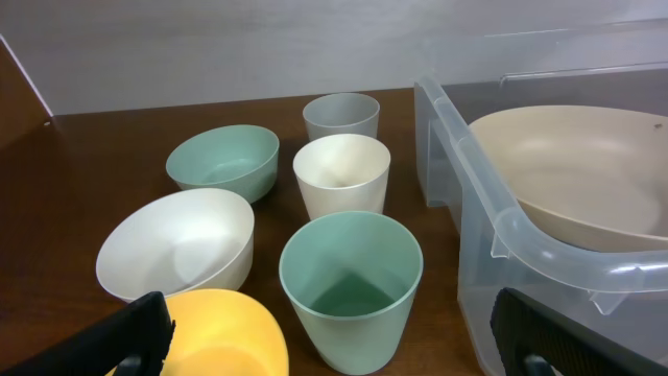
Aligning the claw with the yellow bowl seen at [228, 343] in the gripper frame takes 2.9 inches to the left and 5.0 inches down.
Compared with the jaws, the container seen at [603, 287] is off to the right.
Lining my fingers up with the green cup seen at [351, 257] takes a sideways move of 0.4 inches to the right.
